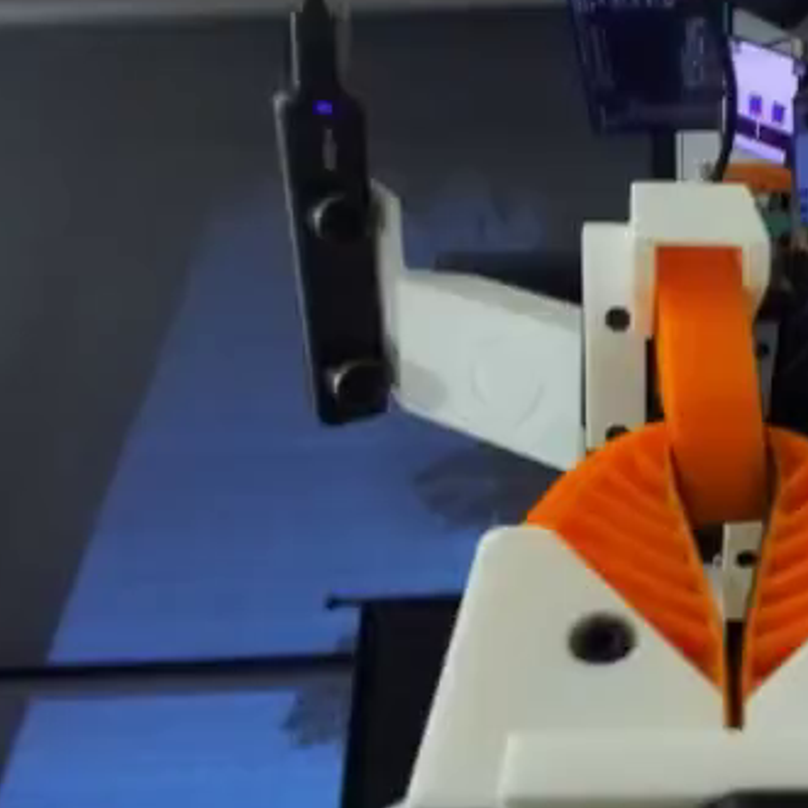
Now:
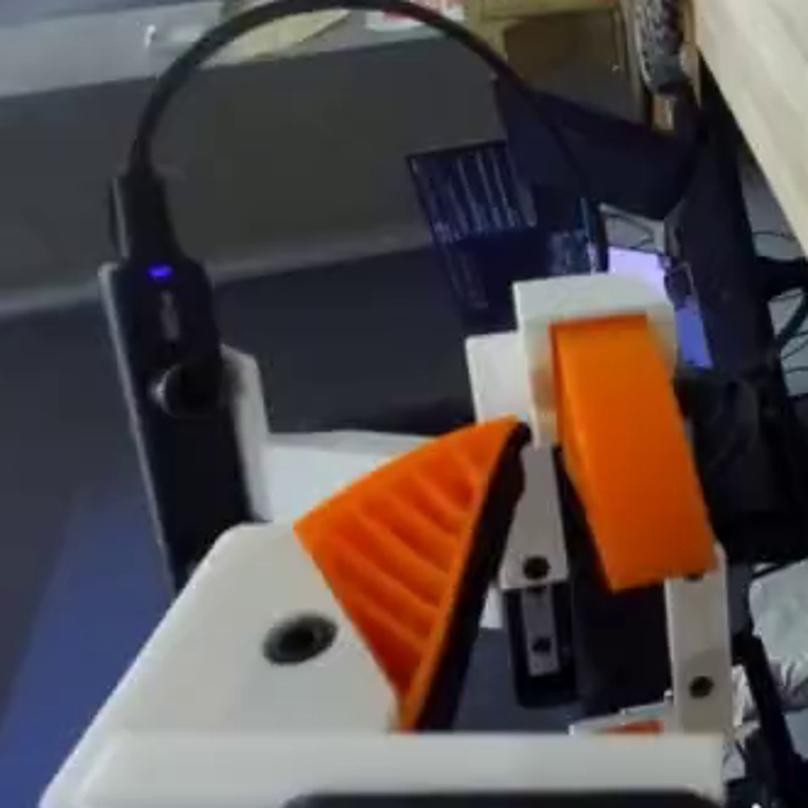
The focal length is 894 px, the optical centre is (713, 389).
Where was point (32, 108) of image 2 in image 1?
out of view
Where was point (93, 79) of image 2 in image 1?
out of view
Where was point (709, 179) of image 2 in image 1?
out of view
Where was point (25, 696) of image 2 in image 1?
[170, 385]
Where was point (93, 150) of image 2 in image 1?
out of view
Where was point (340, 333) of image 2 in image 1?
[466, 86]
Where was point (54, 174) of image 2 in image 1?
out of view
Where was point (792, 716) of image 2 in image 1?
out of view
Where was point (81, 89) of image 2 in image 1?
out of view
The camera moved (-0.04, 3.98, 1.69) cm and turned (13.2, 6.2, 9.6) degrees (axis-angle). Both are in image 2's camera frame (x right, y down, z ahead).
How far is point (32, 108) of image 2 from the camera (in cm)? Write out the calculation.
Match in image 1: out of view, so can't triangulate
Depth by eye: about 250.2 cm
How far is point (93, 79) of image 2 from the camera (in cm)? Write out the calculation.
Match in image 1: out of view, so can't triangulate
Depth by eye: about 254.2 cm
